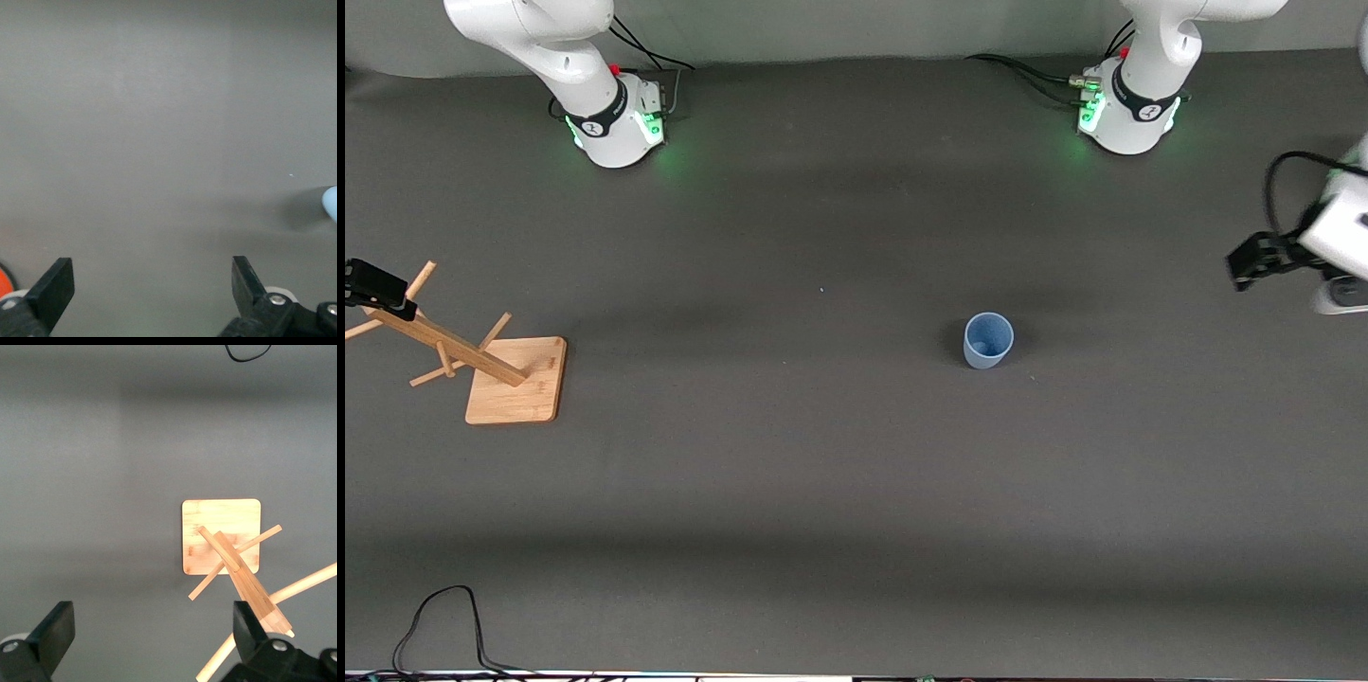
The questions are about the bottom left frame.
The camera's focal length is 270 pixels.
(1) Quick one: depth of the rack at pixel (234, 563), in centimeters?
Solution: About 36.1 centimeters
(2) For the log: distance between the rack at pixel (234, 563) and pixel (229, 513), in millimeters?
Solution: About 221 millimeters
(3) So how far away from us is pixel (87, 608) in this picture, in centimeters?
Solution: About 61.3 centimeters
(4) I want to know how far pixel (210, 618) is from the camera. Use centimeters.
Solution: About 61.1 centimeters
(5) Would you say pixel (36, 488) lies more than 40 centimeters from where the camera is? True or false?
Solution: True
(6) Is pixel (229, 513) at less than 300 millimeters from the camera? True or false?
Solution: False
